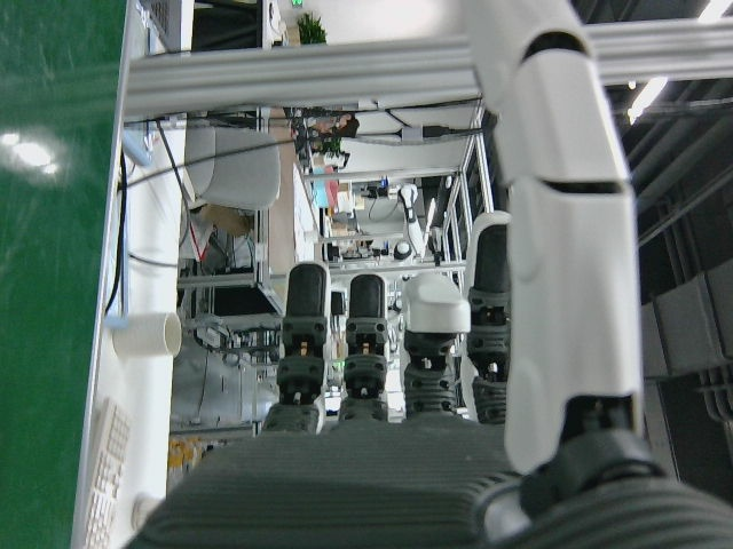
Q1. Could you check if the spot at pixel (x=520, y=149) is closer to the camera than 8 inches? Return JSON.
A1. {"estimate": true}

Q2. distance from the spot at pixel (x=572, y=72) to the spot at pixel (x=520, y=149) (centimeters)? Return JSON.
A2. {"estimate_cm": 3.7}

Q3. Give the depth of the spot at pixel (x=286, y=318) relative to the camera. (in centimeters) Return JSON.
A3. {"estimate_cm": 28.0}

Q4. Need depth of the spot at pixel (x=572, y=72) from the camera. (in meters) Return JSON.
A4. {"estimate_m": 0.137}

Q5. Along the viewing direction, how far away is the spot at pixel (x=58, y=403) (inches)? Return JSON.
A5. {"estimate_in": 12.3}

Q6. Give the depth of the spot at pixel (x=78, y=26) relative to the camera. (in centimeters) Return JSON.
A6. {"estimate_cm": 35.7}

